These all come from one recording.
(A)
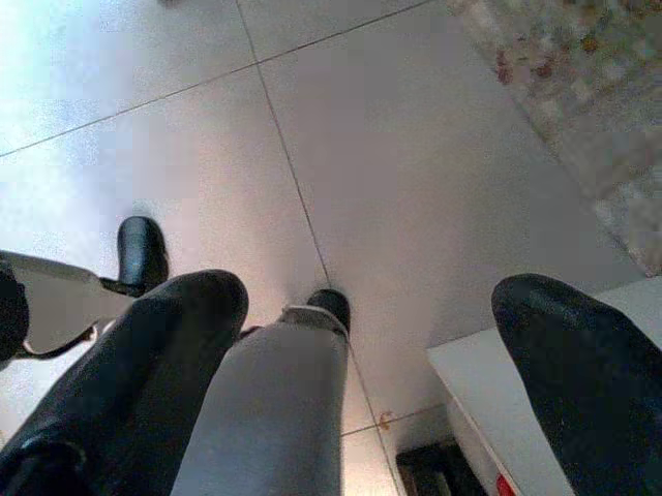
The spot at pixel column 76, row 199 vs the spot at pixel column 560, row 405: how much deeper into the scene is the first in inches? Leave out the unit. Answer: 21.6
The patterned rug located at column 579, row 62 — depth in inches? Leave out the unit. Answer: 23.0
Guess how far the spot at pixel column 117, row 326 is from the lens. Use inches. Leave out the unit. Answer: 2.6
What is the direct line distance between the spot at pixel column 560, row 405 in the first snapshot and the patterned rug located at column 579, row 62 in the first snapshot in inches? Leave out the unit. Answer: 25.9
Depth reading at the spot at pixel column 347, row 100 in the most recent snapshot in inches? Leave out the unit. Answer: 23.8
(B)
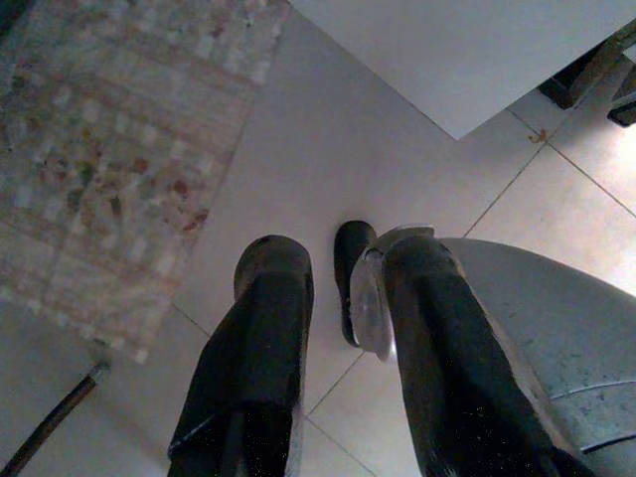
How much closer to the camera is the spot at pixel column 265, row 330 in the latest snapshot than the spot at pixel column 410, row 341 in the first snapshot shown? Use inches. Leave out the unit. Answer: 21.4
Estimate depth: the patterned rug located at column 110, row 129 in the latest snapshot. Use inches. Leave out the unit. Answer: 24.7
